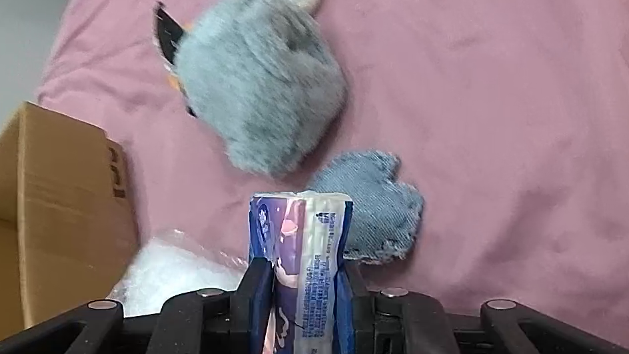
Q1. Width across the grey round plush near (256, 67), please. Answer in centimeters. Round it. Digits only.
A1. 7

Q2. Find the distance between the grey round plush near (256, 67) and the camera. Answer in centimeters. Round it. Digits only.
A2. 21

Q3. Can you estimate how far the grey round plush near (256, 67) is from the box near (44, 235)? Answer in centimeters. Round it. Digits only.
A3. 16

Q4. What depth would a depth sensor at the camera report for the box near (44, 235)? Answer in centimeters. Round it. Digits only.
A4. 25

